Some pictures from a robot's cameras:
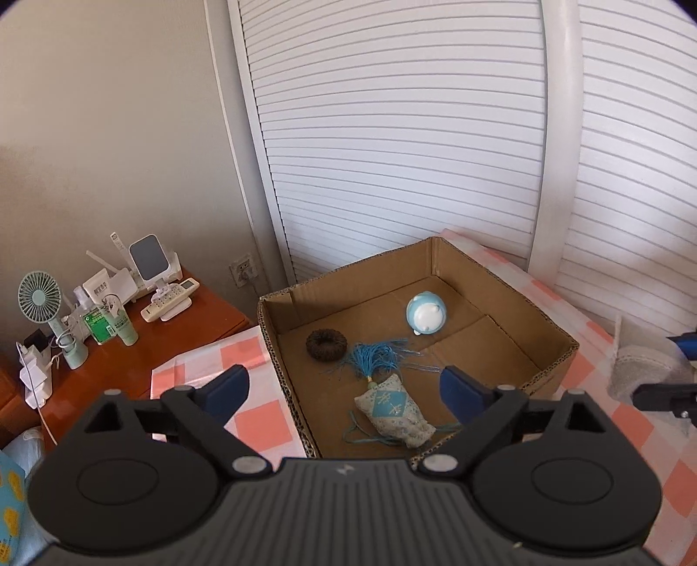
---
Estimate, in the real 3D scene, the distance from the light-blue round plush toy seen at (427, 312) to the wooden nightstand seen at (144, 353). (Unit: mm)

490

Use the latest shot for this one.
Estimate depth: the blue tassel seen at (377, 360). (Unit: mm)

334

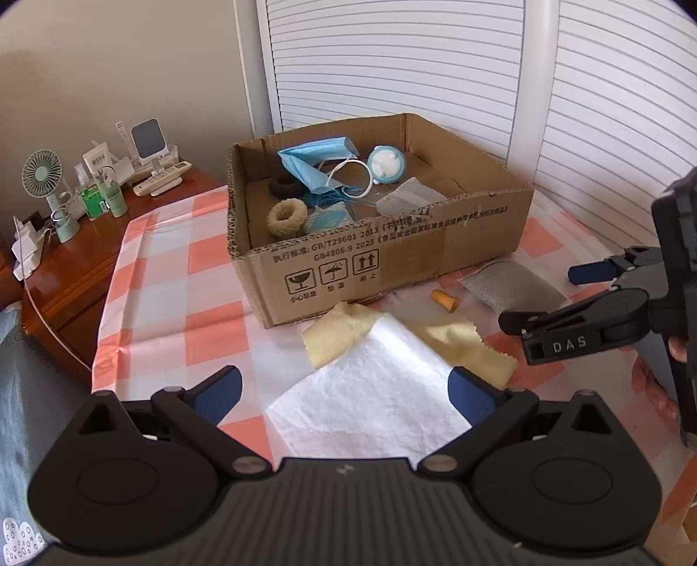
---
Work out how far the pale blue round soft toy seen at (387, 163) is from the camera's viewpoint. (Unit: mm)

339

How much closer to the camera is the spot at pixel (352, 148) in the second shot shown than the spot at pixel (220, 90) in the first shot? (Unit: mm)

357

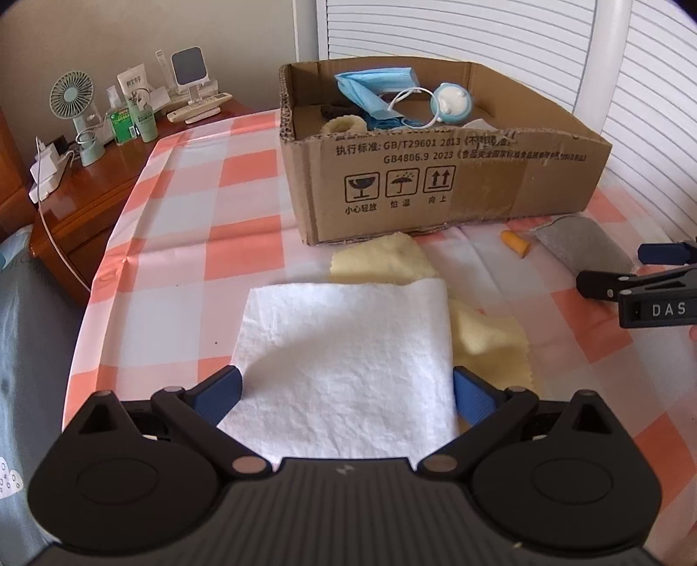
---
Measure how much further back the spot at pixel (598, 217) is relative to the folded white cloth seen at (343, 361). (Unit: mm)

79

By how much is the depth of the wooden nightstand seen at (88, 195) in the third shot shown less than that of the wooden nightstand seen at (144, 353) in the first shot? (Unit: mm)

108

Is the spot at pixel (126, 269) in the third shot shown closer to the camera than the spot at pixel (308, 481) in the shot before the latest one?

Nope

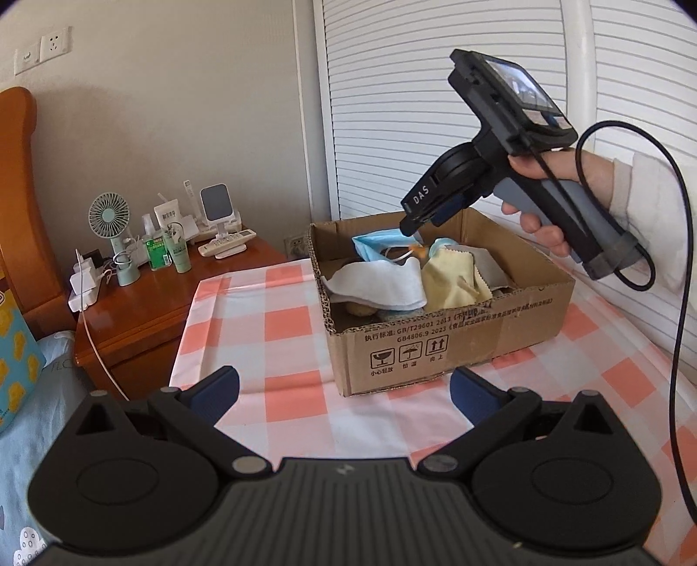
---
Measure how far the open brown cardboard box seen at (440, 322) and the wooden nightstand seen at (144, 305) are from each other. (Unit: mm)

551

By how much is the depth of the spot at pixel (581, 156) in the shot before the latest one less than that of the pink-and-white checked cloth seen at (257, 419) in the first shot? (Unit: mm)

146

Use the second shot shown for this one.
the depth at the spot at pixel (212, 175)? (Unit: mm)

926

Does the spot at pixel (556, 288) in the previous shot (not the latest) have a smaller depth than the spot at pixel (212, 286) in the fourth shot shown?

Yep

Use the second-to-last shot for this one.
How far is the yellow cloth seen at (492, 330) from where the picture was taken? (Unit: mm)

150

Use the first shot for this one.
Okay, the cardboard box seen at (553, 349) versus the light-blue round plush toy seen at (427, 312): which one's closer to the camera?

cardboard box

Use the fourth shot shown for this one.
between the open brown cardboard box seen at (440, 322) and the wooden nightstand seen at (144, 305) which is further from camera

wooden nightstand

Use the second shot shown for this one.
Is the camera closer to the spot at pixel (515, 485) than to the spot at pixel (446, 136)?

Yep

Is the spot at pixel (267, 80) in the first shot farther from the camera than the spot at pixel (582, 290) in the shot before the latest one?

Yep

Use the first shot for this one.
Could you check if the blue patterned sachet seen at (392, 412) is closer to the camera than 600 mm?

Yep

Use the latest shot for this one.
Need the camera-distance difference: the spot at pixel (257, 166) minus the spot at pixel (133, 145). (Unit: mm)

255

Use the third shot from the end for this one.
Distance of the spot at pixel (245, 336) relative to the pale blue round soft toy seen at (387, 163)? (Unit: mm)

235

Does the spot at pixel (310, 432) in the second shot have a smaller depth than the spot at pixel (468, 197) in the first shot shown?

Yep

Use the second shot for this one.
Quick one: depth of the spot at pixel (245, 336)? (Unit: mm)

253

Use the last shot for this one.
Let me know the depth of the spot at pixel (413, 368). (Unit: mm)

276

